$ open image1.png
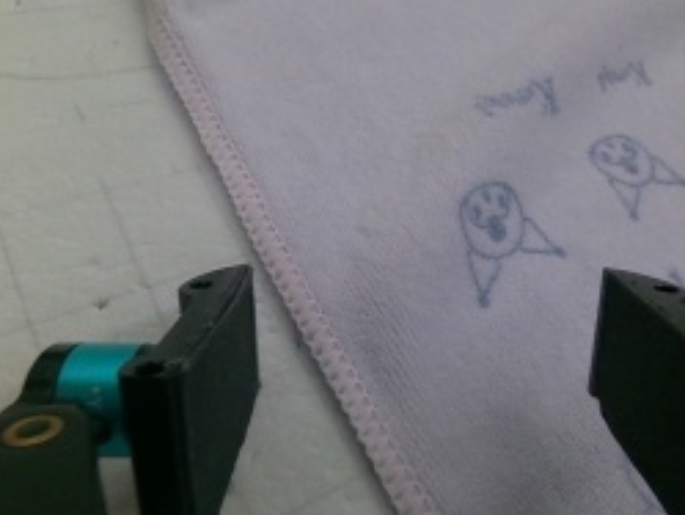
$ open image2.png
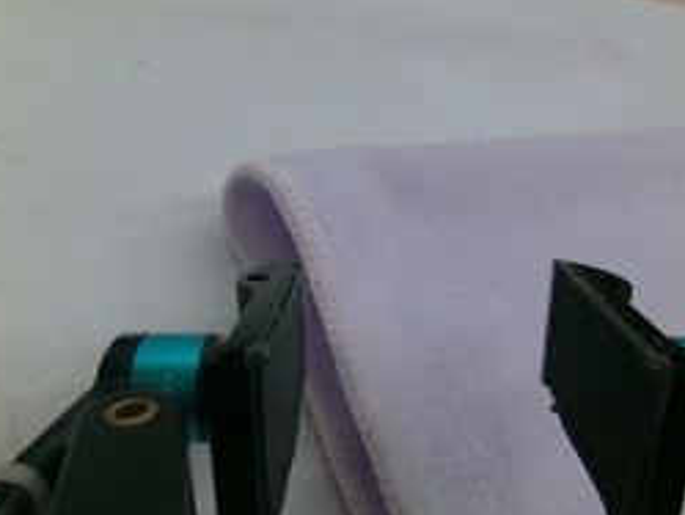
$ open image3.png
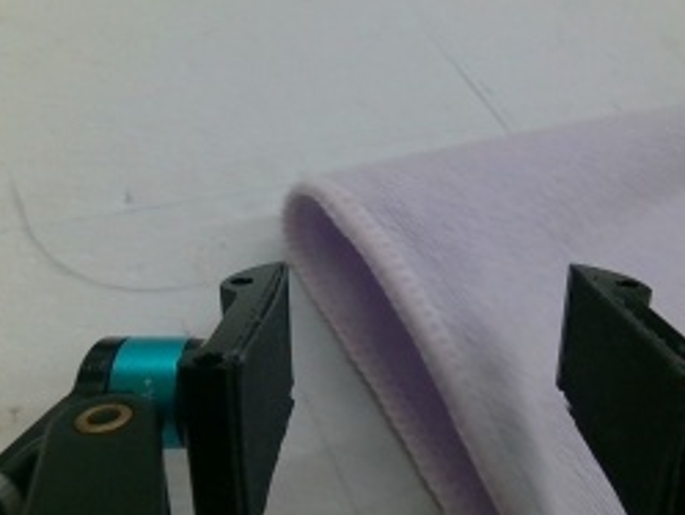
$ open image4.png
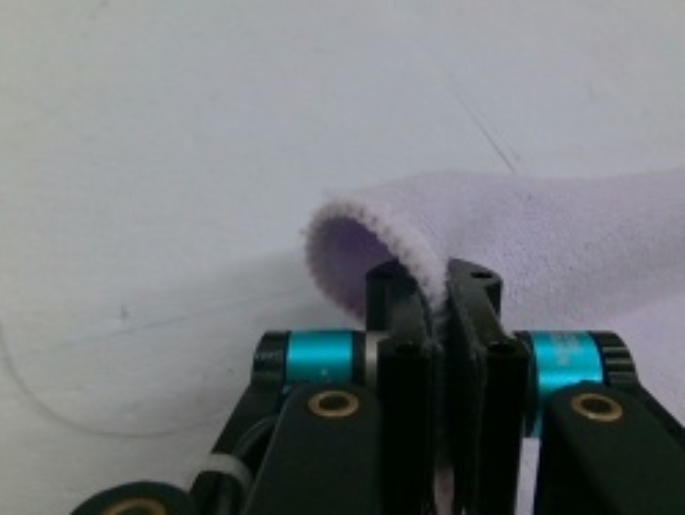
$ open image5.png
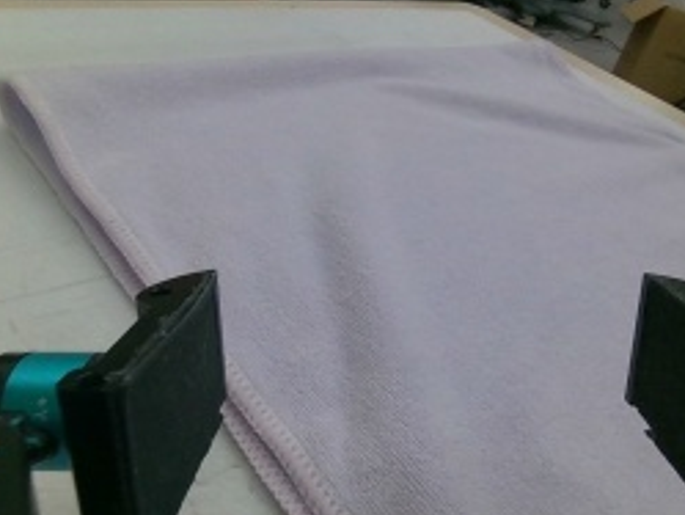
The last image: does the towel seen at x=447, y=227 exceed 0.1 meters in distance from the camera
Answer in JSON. {"estimate": true}
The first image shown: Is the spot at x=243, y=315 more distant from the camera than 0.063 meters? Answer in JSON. {"estimate": true}
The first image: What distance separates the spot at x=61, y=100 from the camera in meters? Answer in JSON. {"estimate_m": 0.132}
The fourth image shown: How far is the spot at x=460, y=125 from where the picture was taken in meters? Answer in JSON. {"estimate_m": 0.196}
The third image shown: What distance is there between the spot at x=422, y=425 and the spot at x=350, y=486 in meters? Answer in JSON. {"estimate_m": 0.021}
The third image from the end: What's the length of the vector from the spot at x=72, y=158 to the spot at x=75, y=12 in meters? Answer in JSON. {"estimate_m": 0.063}
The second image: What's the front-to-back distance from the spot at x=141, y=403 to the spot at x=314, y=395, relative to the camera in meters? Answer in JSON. {"estimate_m": 0.033}
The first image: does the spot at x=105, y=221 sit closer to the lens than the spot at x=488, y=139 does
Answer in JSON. {"estimate": true}
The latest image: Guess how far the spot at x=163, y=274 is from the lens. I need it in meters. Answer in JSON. {"estimate_m": 0.199}
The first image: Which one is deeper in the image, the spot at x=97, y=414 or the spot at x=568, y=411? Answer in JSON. {"estimate": "spot at x=568, y=411"}
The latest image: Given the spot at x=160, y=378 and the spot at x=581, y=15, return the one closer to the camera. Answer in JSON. {"estimate": "spot at x=160, y=378"}
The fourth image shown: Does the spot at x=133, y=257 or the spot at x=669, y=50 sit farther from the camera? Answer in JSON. {"estimate": "spot at x=669, y=50"}
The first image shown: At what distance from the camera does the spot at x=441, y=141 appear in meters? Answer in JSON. {"estimate_m": 0.151}
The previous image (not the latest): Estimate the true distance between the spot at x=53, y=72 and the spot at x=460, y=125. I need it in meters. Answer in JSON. {"estimate_m": 0.120}
